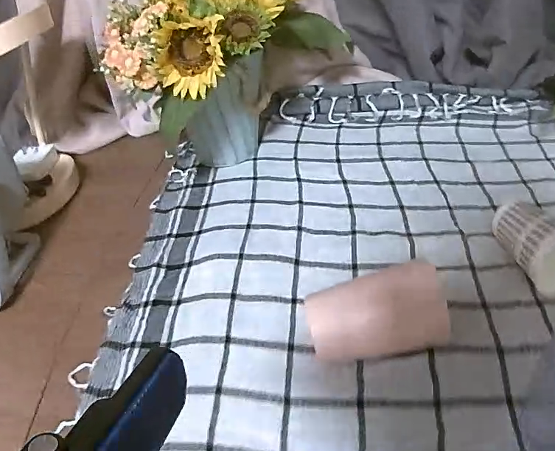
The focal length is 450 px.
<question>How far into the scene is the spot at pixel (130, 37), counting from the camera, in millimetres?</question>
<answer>466 millimetres</answer>
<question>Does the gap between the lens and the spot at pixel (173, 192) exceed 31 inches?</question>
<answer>no</answer>
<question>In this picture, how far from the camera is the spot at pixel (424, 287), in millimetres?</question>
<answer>327 millimetres</answer>
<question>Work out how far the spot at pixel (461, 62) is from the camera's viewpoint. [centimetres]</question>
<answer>64.5 centimetres</answer>
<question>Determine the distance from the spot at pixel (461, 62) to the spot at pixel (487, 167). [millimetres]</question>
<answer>204 millimetres</answer>
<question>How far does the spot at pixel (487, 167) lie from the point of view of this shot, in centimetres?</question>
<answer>55.8 centimetres</answer>
